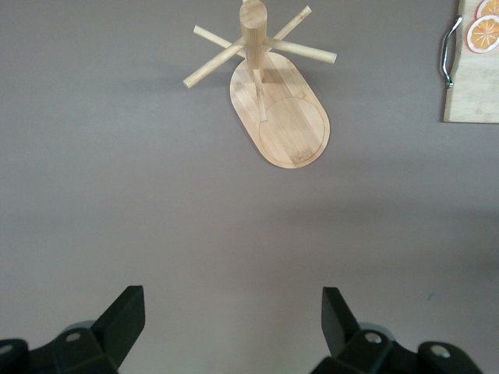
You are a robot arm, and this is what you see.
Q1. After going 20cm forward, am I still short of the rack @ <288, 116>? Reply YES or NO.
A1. YES

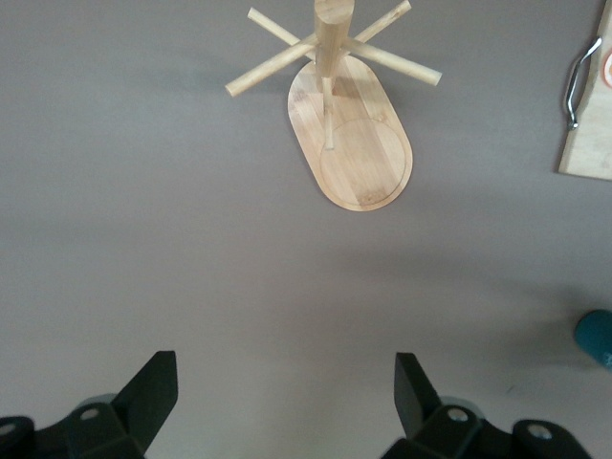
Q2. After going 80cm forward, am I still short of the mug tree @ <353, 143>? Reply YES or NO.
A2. NO

